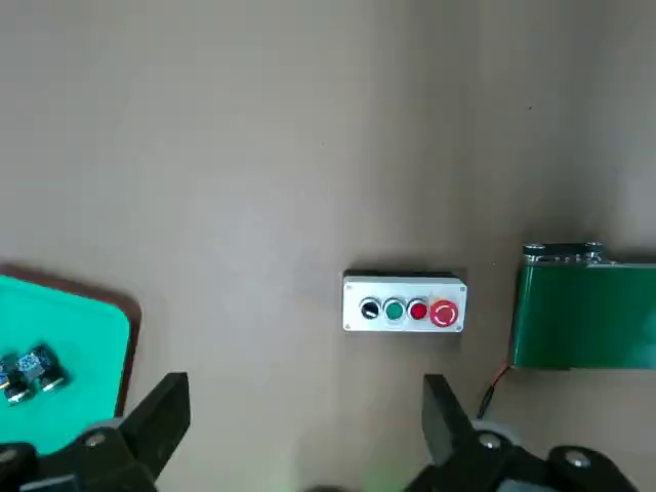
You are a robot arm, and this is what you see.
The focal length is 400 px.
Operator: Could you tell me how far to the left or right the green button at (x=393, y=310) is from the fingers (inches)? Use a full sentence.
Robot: The side offset from the fingertips to the green button at (x=393, y=310) works out to 3.5in to the right.
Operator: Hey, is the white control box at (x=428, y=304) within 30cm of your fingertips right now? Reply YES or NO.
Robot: NO
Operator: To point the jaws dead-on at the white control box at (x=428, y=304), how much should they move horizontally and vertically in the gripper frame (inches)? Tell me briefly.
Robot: Go 5.4in to the right and 2.8in down.
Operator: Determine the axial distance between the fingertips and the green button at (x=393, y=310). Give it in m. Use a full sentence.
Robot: Looking down the gripper's axis, the fingertips are behind the green button at (x=393, y=310) by 0.383m.
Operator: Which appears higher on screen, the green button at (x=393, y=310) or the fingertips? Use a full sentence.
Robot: The green button at (x=393, y=310) is higher in the camera image.
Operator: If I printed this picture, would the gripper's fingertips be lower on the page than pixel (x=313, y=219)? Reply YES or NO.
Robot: YES.
